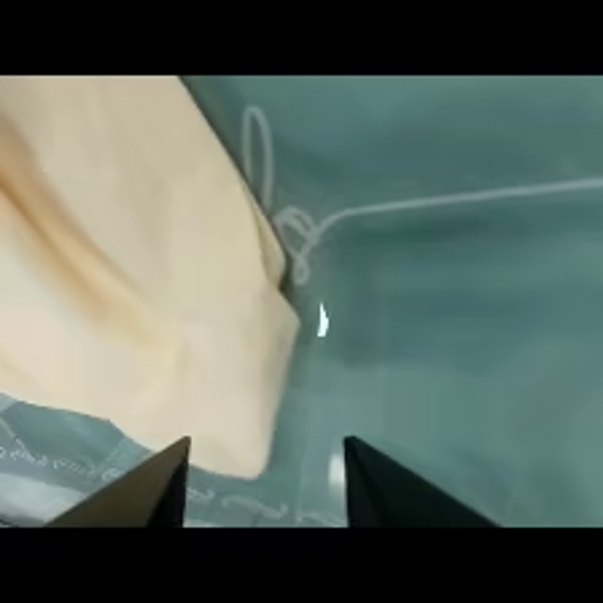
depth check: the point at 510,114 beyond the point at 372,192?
no

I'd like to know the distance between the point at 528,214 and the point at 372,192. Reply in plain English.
About 3.6 cm, straight-line.

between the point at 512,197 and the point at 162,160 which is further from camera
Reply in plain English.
The point at 162,160, by depth.

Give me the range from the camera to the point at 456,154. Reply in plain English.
It's roughly 13.6 cm from the lens.

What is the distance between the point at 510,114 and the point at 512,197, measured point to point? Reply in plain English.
~1.9 cm

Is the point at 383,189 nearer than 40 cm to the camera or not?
yes

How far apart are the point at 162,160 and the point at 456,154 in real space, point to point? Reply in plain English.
About 8.1 cm.

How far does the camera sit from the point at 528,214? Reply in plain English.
It's 13.6 cm away.

